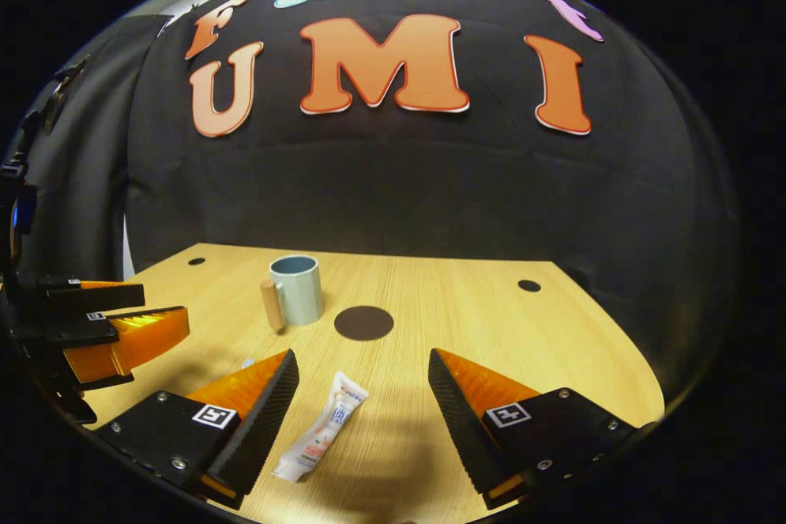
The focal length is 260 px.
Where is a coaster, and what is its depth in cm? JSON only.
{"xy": [365, 323], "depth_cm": 35.1}
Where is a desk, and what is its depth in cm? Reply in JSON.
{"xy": [524, 350], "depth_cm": 26.0}
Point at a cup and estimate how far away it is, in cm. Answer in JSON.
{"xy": [296, 289], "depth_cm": 32.4}
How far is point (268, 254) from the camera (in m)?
0.626
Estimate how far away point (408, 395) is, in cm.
22.4
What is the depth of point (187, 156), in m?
0.599
